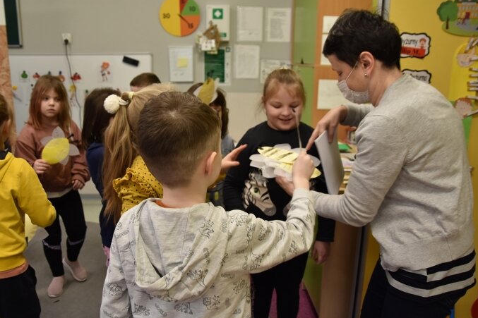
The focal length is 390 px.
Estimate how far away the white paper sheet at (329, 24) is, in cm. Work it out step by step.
Edge pixels: (327, 15), (327, 33)
Real size ≈ 13.3 cm
Size in pixels = 33 − 15 = 18 px
Depth = focal length × real size ÷ size in pixels = 390 × 13.3 ÷ 18 = 288.2 cm
